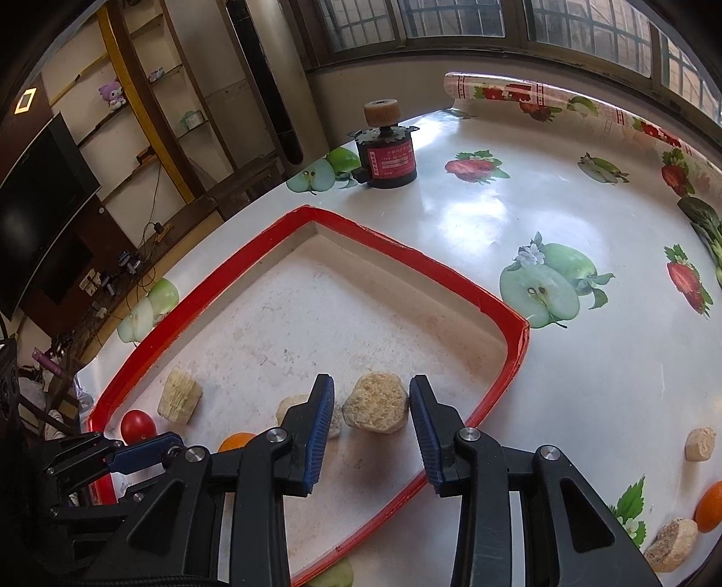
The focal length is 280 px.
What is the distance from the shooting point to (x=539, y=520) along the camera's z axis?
0.046 m

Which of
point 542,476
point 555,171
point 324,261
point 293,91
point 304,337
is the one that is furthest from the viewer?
point 293,91

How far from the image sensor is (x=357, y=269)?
0.668 feet

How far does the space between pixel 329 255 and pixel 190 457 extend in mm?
183

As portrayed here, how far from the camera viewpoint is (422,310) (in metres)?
0.170

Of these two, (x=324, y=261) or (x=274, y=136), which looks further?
(x=274, y=136)

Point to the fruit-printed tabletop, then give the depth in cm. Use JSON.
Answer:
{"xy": [474, 217], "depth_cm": 21.6}

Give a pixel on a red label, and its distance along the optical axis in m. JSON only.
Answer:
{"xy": [391, 156], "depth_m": 0.241}

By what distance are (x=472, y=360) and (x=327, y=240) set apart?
15.3 centimetres

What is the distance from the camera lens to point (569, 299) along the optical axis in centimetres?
15.2

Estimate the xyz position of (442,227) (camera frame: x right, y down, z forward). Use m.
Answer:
(0.061, -0.069, 0.217)

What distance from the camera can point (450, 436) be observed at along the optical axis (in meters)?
0.079

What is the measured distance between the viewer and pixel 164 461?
0.383ft

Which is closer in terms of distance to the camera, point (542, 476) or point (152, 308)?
point (542, 476)

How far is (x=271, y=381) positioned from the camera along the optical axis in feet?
0.538

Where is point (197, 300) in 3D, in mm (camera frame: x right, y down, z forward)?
(-139, -9, 197)

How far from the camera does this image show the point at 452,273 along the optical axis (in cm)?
14.7

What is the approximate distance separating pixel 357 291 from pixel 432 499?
0.453 ft

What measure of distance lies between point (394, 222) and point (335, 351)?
0.425 ft
